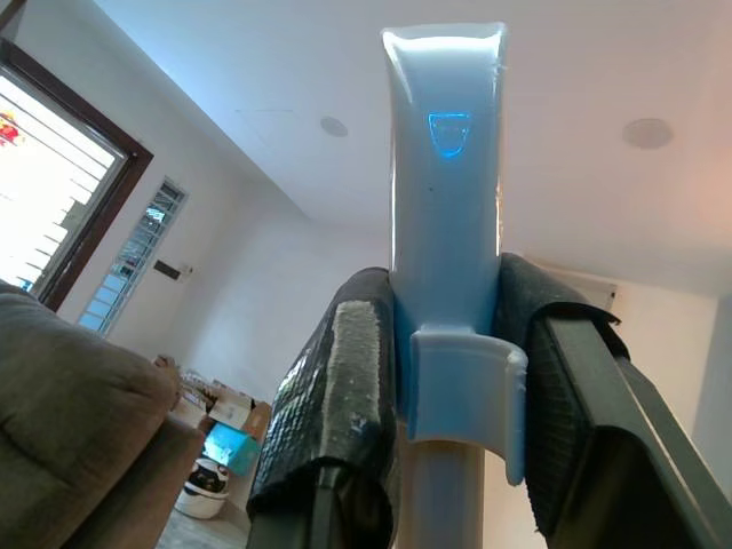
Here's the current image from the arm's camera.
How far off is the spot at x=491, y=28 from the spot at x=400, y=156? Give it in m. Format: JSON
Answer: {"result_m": 0.030}
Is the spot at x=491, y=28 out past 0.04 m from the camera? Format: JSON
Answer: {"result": true}
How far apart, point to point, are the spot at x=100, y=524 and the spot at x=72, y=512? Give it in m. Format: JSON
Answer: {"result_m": 0.053}
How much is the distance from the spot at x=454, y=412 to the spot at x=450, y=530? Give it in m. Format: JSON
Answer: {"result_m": 0.027}
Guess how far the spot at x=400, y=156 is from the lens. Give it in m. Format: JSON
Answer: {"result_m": 0.088}
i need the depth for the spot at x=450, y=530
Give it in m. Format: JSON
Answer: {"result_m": 0.083}
